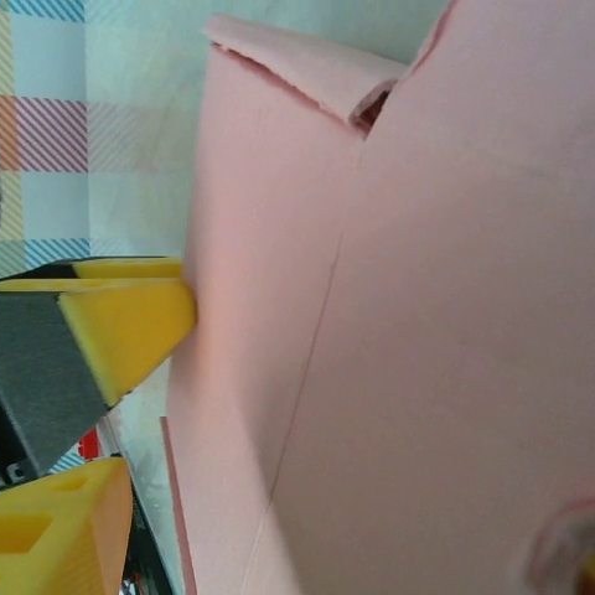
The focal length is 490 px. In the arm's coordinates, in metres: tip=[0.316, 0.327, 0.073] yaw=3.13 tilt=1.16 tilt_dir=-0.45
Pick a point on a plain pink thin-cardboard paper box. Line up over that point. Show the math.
Plain pink thin-cardboard paper box: pixel (419, 484)
Spot straight below the gripper: (313, 467)
Gap right in the image ≈ 0.029 m
Gap up in the image ≈ 0.007 m, after correcting for the viewing angle (in raw pixels, the point is below the landing spot)
Image right, in the arm's axes = (cos(yaw), sin(yaw)) = (cos(3.13), sin(3.13)) = (-1.000, 0.012)
Image up, in the arm's axes = (-sin(yaw), cos(yaw)) = (-0.012, -1.000)
Move = gap right · image right + gap up · image up = 0.029 · (-1.000, 0.012) + 0.007 · (-0.012, -1.000) = (-0.029, -0.007) m
New position = tip + move = (0.316, 0.327) + (-0.029, -0.007) = (0.287, 0.320) m
Distance to move = √((-0.029)² + (-0.007)²) = 0.030 m
Already lined up (within 0.02 m)? 0.030 ≥ 0.02, so no
